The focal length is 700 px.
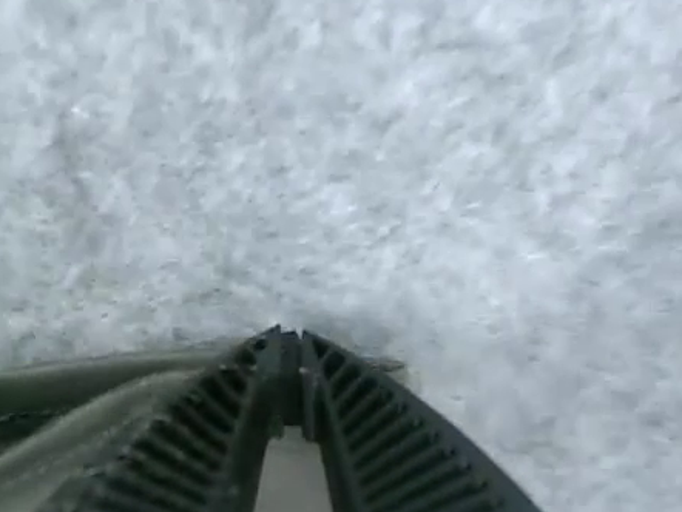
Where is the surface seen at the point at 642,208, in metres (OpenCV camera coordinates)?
(0.055, -0.009, 0.128)

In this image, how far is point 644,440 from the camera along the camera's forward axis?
147 mm

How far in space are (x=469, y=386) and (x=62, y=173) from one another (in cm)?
8.6

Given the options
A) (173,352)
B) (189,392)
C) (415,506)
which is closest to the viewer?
(415,506)

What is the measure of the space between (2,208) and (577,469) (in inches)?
4.90

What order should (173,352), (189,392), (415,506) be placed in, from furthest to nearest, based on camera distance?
(173,352) > (189,392) > (415,506)

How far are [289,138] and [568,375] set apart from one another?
0.240 feet

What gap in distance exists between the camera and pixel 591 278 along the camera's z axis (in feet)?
0.437

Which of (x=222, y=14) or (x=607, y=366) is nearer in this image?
(x=222, y=14)

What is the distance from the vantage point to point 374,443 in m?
0.103

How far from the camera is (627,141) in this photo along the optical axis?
0.124 metres

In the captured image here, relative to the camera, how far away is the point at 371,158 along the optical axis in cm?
12.3

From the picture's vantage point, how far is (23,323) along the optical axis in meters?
0.131

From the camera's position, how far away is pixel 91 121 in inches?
4.69

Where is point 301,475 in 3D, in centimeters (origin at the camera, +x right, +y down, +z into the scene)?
(-0.8, 4.3, 13.8)

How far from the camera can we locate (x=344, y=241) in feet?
0.421

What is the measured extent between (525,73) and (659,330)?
2.31 inches

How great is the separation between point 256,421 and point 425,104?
0.197ft

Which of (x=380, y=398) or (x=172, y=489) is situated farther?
(x=380, y=398)

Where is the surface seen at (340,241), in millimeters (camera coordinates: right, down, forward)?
(0, -3, 128)

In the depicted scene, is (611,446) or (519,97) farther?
(611,446)

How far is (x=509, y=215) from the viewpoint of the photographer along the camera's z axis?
12.8 centimetres

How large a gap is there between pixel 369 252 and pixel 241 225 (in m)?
0.024
